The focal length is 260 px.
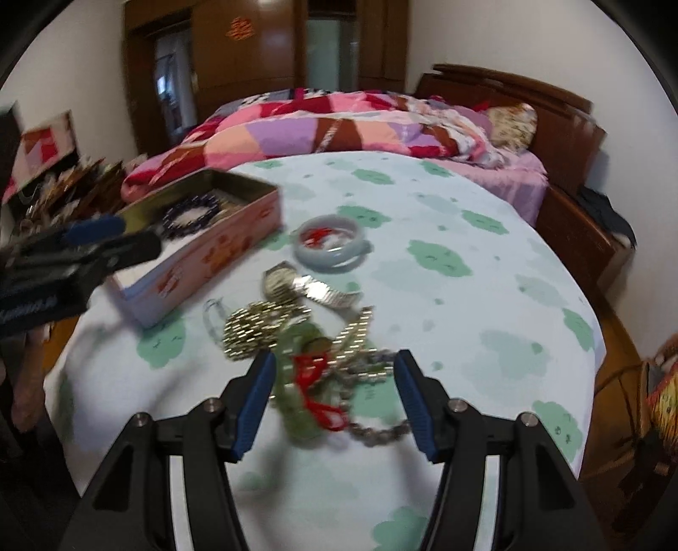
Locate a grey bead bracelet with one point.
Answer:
[377,428]

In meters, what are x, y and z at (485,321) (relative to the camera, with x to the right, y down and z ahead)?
(0.131, 0.027, 0.192)

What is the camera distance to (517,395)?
140 mm

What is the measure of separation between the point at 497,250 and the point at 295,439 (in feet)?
0.93

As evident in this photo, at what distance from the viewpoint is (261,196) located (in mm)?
295

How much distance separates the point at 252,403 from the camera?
82 mm

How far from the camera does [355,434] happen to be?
13.5 centimetres

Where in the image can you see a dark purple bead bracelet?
(191, 214)

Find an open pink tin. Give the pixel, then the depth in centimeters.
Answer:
(254, 221), 24.9 centimeters

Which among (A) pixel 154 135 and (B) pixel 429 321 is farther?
(A) pixel 154 135

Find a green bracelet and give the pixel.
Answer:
(297, 352)

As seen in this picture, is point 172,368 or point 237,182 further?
point 237,182

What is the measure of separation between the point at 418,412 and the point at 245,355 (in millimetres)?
132

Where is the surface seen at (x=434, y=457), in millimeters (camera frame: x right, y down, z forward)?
(32, 51, 62)

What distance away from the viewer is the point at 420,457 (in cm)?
12.2

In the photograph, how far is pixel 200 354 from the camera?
17.1 cm

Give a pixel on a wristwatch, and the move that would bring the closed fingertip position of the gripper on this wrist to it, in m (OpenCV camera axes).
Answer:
(282, 276), offset (-0.042, -0.047, 0.087)

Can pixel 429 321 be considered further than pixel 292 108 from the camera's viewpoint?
No

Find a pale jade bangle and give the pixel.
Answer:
(331, 242)

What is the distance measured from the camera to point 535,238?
27.4cm

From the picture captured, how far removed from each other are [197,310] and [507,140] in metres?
1.60

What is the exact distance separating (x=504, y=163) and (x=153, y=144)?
12.962 feet

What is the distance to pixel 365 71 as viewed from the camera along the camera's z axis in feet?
7.61
